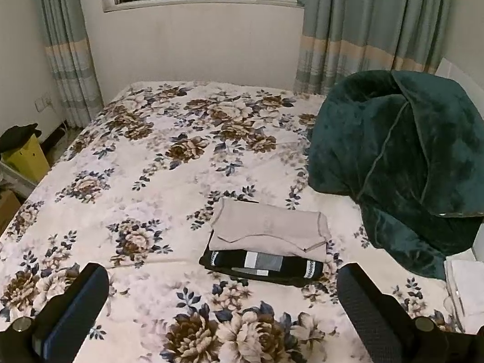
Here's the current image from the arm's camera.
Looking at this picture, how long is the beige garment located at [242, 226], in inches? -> 12.6 inches.
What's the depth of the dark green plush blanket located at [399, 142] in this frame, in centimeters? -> 82.5 centimeters.
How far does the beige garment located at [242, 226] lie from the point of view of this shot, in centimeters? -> 72.8 centimeters.
